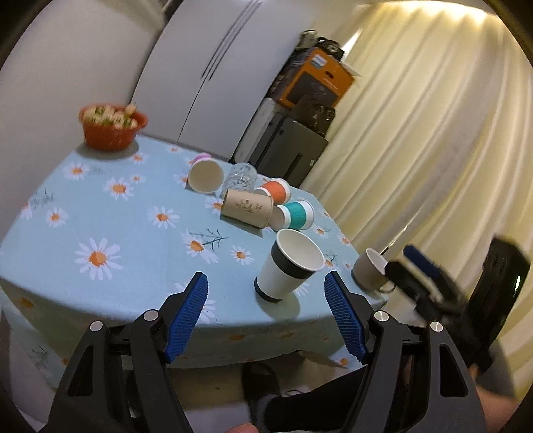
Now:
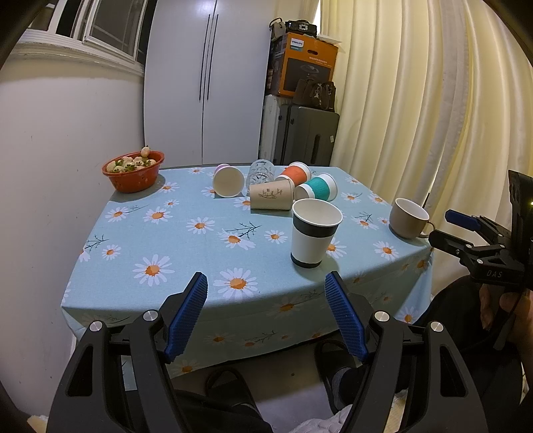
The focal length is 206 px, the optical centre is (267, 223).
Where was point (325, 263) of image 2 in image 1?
[287, 299]
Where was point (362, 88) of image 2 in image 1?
[361, 126]
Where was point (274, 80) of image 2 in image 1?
[281, 86]
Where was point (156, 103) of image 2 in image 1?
[160, 63]
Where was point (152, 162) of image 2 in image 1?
[133, 124]
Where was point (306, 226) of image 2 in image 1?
[285, 262]
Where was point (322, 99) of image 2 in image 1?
[318, 122]
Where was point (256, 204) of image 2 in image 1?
[227, 211]
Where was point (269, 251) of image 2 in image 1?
[232, 272]
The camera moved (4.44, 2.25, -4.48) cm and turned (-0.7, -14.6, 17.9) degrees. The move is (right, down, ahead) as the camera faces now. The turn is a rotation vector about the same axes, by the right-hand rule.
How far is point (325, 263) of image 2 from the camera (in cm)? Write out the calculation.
In image 1: (287, 299)
Lens distortion: small
With the camera's turn undone = (287, 299) rotated by (0.7, 14.6, -17.9) degrees = (366, 283)
Shift in x = 366 - 325 = 41 px
Pixels from centre = 366 - 267 = 99 px
Depth = (focal length * move right - pixels from centre * move ahead) / shift = (206 * 4.44 - 99 * (-4.48)) / 41 = (914.64 - (-443.52)) / 41 = 1358.16 / 41 = 33.1 cm
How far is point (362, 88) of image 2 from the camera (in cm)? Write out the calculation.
In image 1: (361, 126)
Lens distortion: too large to triangulate
Estimated depth ≈ 105.0 cm
